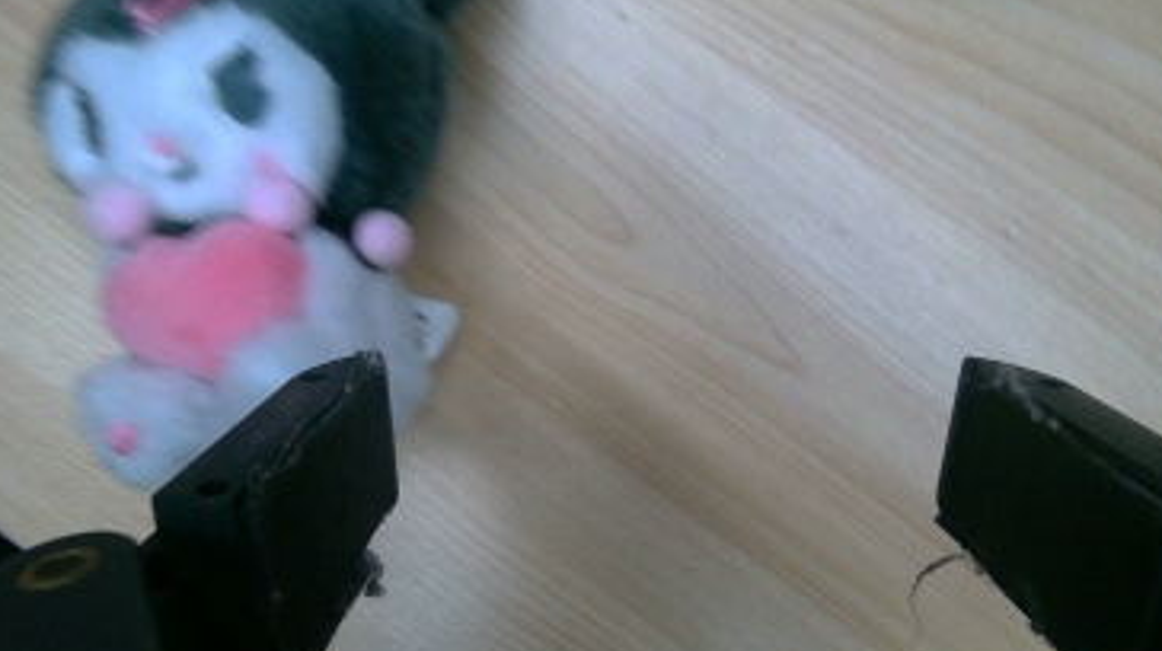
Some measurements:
the pink heart - width (mm) = 29
viewer distance to the plush toy (mm) = 110
